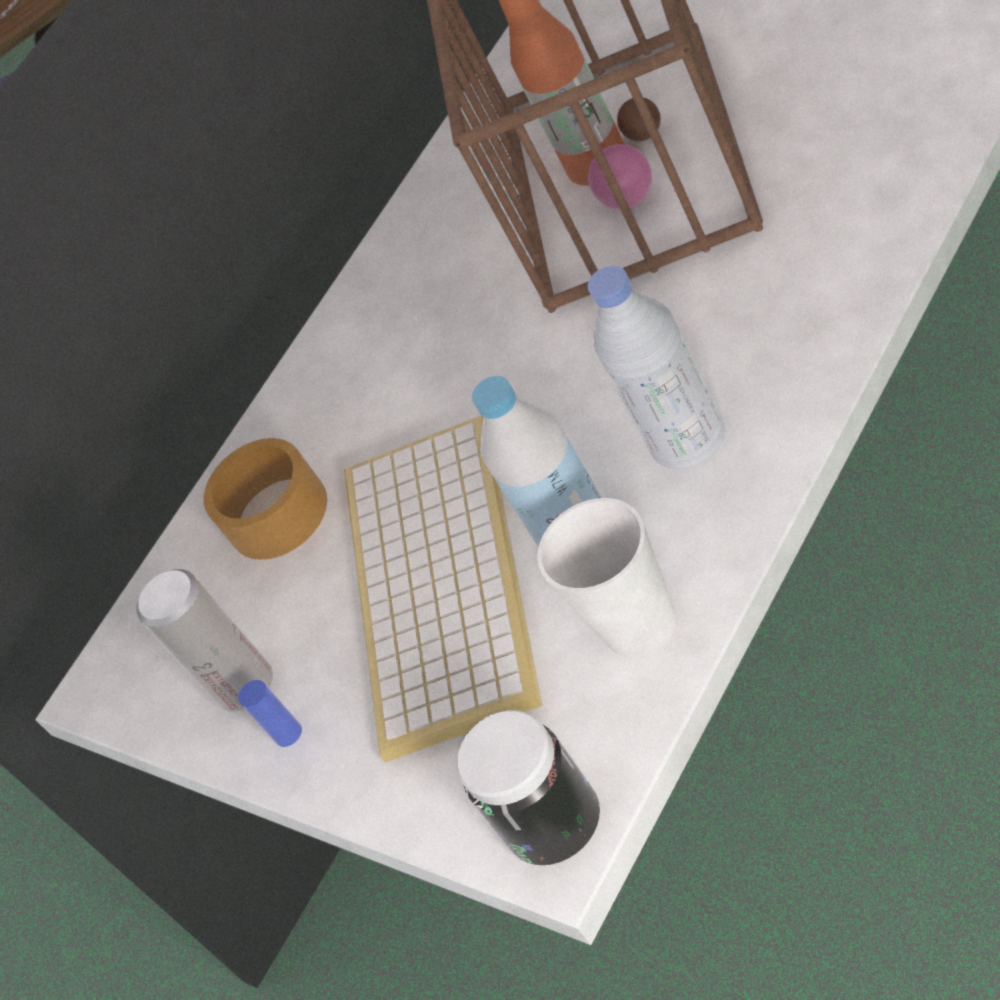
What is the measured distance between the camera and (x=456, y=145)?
1.646 metres

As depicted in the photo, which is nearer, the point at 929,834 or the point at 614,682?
the point at 614,682

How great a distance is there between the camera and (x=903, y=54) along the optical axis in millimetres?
1814

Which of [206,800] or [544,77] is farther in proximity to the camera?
[206,800]

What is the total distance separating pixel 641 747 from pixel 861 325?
40.2cm

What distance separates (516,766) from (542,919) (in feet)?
0.423

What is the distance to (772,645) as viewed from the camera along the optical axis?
2279 mm

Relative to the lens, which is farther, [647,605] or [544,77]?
[544,77]

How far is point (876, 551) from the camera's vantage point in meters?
2.301

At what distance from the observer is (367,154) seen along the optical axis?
214.4 cm

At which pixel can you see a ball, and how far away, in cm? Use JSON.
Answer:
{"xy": [626, 173], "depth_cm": 179.0}

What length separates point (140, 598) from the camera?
5.171 feet

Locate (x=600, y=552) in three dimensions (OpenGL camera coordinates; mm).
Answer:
(75, -39, -1528)

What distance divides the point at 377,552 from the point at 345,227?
57.2 cm

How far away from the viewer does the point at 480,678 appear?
5.098ft

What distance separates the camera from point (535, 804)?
1388 mm

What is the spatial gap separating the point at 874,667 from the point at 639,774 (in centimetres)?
80.3

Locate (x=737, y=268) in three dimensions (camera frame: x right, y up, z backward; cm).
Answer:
(20.0, 19.5, -173.4)
